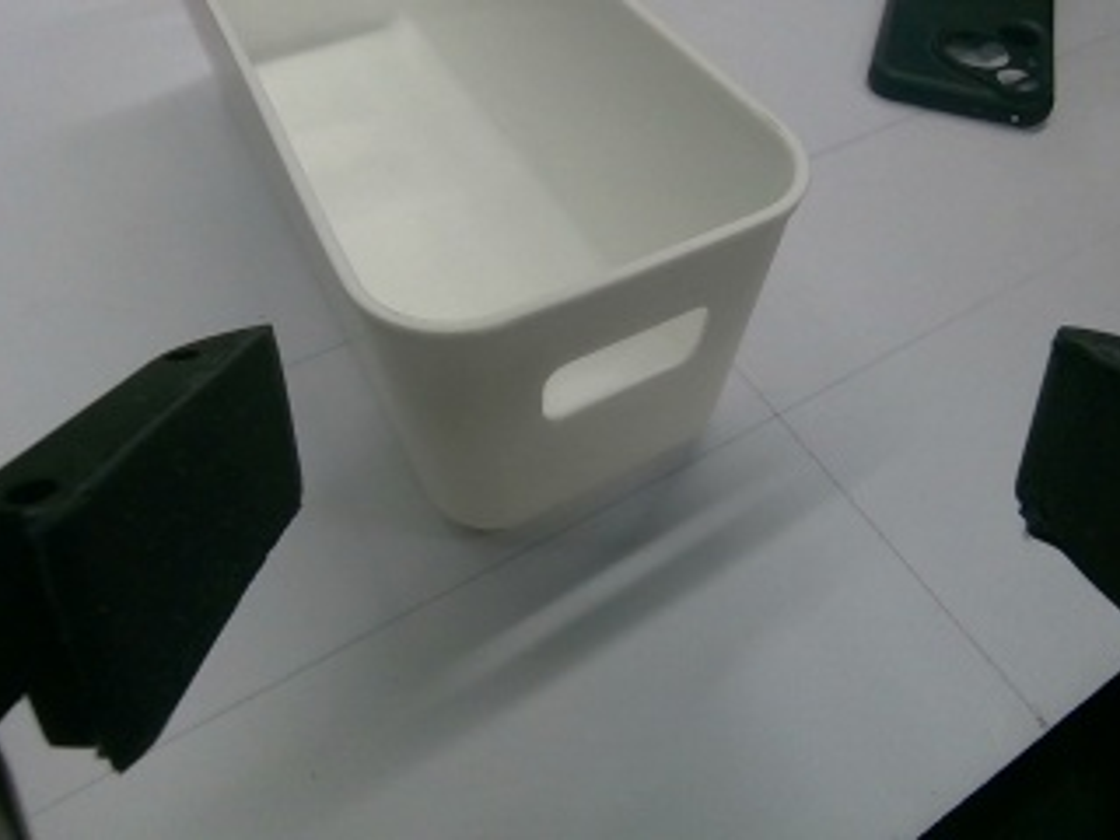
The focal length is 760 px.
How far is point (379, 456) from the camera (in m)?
0.22
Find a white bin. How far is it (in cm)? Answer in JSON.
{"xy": [540, 180], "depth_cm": 28.4}
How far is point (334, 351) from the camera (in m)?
0.24
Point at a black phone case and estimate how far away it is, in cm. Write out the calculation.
Pixel: (960, 61)
Opposite edges: (873, 63), (1051, 63)
Apparent size = 1051 - 873 = 178 px
Actual size ≈ 8.0 cm
Depth = focal length · actual size / apparent size = 760 · 8.0 / 178 = 34.2 cm
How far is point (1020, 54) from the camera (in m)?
0.34
